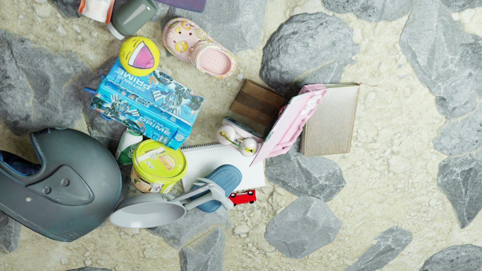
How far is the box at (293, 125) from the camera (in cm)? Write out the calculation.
Edge pixels: (305, 85), (251, 166)
Actual size ≈ 24.9 cm
Size in pixels = sqrt((305 - 251)^2 + (166 - 85)^2) = 97 px
Focal length ≈ 350 px
Distance from the camera = focal length * actual size / size in pixels = 350 * 24.9 / 97 = 89.8 cm
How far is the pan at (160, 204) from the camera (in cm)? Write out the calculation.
Edge pixels: (110, 221), (212, 186)
Actual size ≈ 28.0 cm
Size in pixels = sqrt((212 - 110)^2 + (221 - 186)^2) = 108 px
Distance from the camera = focal length * actual size / size in pixels = 350 * 28.0 / 108 = 90.7 cm
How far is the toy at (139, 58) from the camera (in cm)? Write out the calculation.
Edge pixels: (118, 56), (159, 56)
Actual size ≈ 9.7 cm
Size in pixels = 159 - 118 = 41 px
Distance from the camera = focal length * actual size / size in pixels = 350 * 9.7 / 41 = 82.8 cm
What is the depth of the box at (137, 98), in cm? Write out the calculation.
Edge pixels: (84, 88), (189, 134)
Actual size ≈ 28.7 cm
Size in pixels = sqrt((189 - 84)^2 + (134 - 88)^2) = 115 px
Distance from the camera = focal length * actual size / size in pixels = 350 * 28.7 / 115 = 87.3 cm
